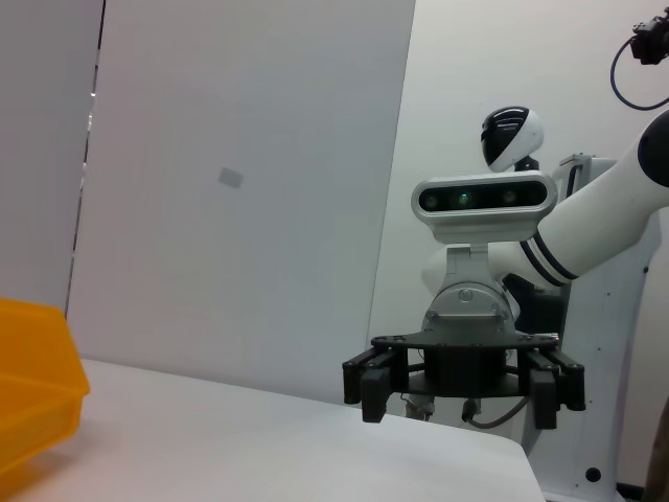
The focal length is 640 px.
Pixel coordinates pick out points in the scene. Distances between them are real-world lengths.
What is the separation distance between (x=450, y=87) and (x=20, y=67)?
204.9 centimetres

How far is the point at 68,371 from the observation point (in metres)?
0.514

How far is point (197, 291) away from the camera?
2.740 feet

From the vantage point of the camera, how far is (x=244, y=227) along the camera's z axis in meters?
0.827

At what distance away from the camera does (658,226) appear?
6.405 feet

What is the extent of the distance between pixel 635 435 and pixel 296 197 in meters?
1.878

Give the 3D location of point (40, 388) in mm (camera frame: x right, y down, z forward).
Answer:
(-227, 107, 510)

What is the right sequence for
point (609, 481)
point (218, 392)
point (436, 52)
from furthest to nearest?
point (436, 52) → point (609, 481) → point (218, 392)

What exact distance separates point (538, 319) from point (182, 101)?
144.5 cm

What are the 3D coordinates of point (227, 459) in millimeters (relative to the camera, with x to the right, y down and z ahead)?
(-87, 180, 562)

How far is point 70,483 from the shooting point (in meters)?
0.476

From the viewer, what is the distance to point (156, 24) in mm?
840

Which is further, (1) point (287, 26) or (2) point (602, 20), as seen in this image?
(2) point (602, 20)

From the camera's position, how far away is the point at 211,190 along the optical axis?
2.733 feet

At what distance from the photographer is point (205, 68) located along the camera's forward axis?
2.733 ft

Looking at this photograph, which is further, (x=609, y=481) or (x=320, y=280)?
(x=609, y=481)

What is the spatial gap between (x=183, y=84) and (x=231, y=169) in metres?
0.129

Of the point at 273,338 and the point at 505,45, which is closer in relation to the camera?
the point at 273,338

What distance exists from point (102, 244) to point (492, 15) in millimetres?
2131

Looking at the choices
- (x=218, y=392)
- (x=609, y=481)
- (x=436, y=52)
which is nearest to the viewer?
(x=218, y=392)

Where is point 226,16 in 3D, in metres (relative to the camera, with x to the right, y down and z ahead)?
(-0.130, -0.307, 0.829)

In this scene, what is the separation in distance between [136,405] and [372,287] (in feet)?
1.026

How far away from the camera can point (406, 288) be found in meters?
2.575
